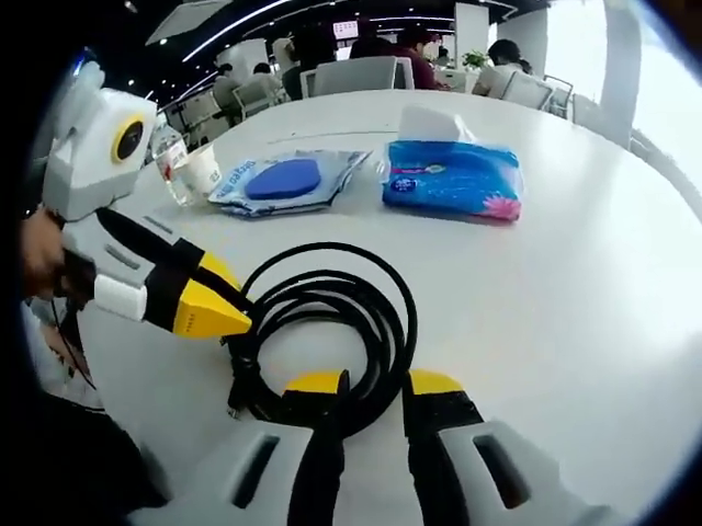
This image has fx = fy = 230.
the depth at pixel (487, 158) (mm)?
The camera is 188 mm from pixel (487, 158).
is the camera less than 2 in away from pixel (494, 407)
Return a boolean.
False
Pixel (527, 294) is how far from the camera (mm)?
It's about 148 mm away.
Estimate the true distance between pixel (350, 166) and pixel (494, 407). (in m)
About 0.259 m.
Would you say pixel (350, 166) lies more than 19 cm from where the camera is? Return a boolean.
True
